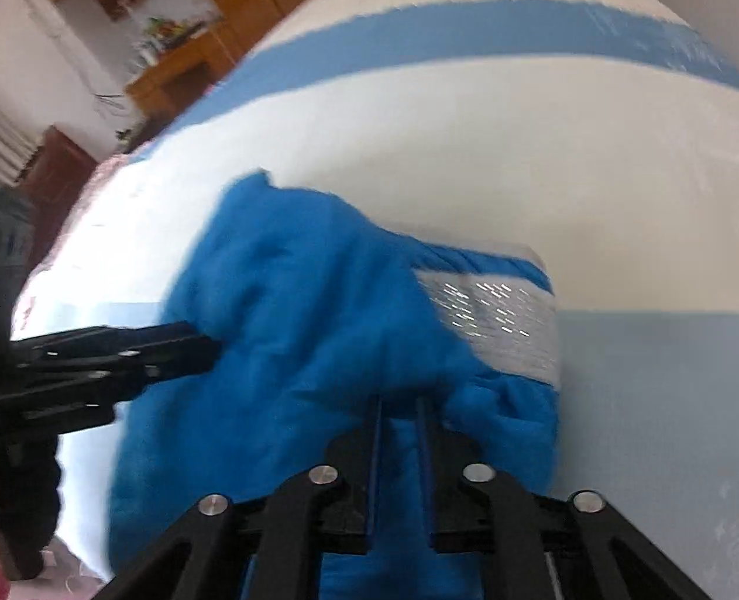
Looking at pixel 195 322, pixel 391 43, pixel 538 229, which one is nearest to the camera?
pixel 195 322

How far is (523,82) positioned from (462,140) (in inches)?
4.61

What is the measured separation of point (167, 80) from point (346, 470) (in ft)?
9.255

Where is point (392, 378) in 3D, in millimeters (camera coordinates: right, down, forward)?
(8, 28, 126)

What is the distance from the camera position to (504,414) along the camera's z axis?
11.4cm

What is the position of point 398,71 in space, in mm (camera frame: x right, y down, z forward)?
(29, -277, 372)

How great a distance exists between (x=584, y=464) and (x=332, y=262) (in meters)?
0.157

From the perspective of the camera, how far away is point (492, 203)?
0.236m

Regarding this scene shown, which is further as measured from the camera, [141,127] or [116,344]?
[141,127]

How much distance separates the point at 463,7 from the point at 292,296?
1.997 feet

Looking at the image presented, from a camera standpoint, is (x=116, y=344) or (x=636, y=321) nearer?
(x=116, y=344)

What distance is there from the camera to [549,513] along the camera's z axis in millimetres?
63

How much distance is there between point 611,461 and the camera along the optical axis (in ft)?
0.456

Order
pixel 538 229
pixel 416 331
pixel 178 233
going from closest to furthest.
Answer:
1. pixel 416 331
2. pixel 538 229
3. pixel 178 233

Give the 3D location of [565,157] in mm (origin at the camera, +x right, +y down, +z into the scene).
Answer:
(149, -113, 233)

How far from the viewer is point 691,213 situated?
0.576 feet

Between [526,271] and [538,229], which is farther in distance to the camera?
[538,229]

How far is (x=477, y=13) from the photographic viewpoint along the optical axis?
420 mm

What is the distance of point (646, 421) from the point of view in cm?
14.0

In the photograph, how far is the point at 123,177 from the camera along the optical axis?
0.580m

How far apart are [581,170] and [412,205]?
0.133 meters

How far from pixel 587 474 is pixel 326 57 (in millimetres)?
602

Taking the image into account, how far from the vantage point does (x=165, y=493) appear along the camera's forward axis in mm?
164
